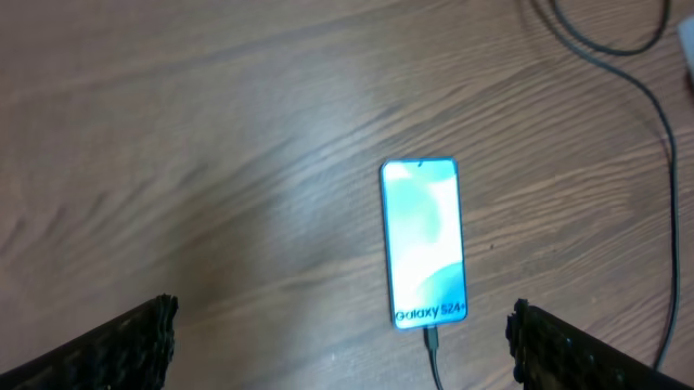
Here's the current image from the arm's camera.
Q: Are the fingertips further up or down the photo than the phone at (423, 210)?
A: down
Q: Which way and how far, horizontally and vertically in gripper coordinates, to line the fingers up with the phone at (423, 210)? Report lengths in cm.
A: 7 cm right / 9 cm down
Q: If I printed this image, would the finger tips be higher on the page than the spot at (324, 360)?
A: yes
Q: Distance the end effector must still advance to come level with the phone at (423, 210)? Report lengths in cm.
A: 22 cm
